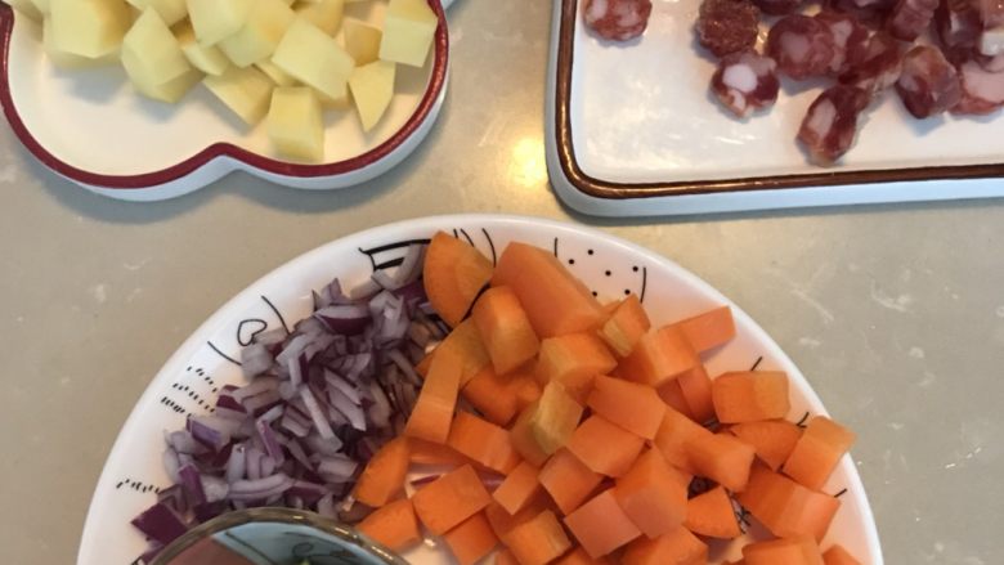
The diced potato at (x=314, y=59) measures 14 mm across.
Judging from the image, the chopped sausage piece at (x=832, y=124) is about 23 mm long.
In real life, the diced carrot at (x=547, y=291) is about 28 mm long.
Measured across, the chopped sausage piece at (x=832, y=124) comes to 14 mm.
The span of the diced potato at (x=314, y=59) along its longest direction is 22 mm.
